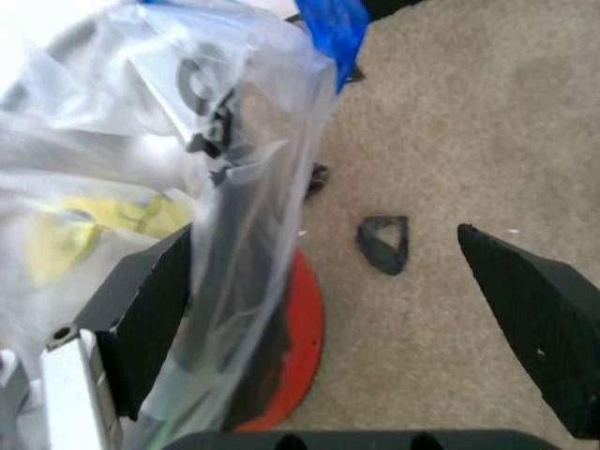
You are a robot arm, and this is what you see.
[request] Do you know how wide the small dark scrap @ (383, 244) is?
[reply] 5.7 cm.
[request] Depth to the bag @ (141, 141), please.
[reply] 13.2 cm.
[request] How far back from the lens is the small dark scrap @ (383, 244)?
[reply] 37.0 cm.
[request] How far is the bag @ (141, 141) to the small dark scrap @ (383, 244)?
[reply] 29.7 cm.
